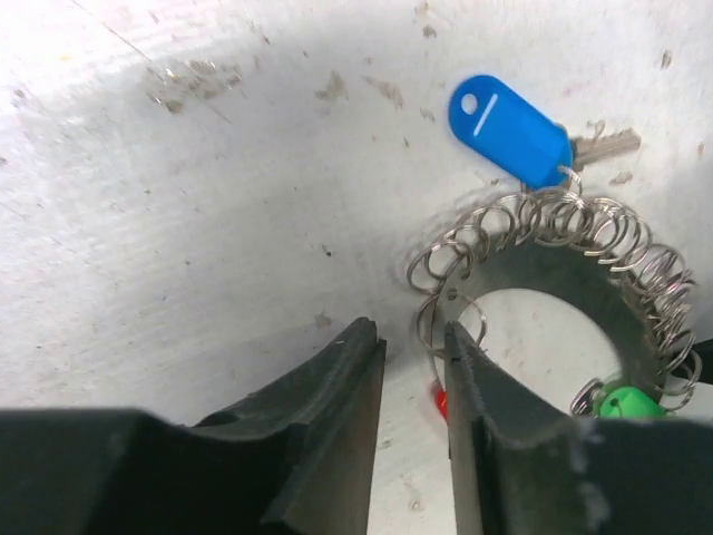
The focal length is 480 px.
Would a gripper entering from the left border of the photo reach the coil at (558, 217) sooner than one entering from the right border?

no

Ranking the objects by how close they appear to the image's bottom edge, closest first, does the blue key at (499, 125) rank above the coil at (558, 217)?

no

